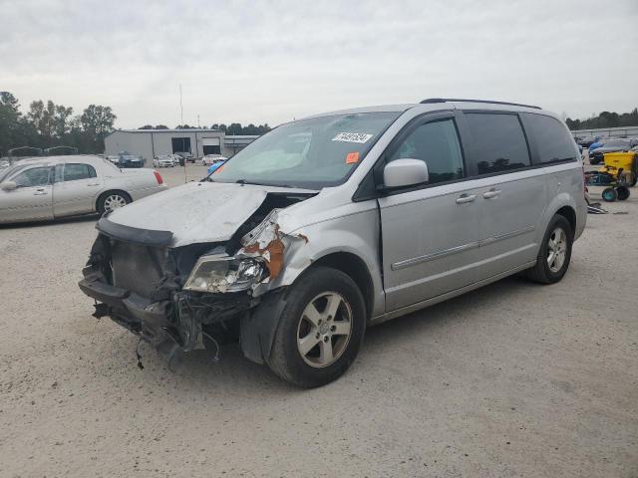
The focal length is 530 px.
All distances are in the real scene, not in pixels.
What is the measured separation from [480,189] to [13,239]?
28.8 feet

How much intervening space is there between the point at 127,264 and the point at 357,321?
1.63 meters

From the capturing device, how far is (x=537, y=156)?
5.38m

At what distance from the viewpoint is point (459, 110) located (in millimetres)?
4633

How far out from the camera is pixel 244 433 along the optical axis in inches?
118

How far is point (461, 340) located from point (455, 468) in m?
1.75

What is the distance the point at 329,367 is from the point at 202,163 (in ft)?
206

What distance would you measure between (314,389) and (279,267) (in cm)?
89

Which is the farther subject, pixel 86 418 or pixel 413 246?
pixel 413 246

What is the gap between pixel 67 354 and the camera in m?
4.19

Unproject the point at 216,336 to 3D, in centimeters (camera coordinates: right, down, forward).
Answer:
(-65, 61, 338)

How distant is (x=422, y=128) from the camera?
4.24 metres

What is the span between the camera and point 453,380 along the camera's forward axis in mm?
3590

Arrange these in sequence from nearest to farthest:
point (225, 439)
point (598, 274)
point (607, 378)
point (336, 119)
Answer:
point (225, 439), point (607, 378), point (336, 119), point (598, 274)

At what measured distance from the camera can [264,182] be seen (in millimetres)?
4172

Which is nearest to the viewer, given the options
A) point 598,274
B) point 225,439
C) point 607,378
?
point 225,439

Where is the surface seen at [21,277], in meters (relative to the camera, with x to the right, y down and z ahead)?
(-3.77, 0.49, 6.76)

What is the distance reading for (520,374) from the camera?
3660mm

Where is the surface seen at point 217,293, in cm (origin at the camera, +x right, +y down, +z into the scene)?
(-59, 32, 312)

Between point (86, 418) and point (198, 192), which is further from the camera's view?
point (198, 192)

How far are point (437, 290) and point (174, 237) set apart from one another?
2.16 metres

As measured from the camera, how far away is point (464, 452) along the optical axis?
278 centimetres

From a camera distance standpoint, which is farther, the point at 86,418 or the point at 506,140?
the point at 506,140
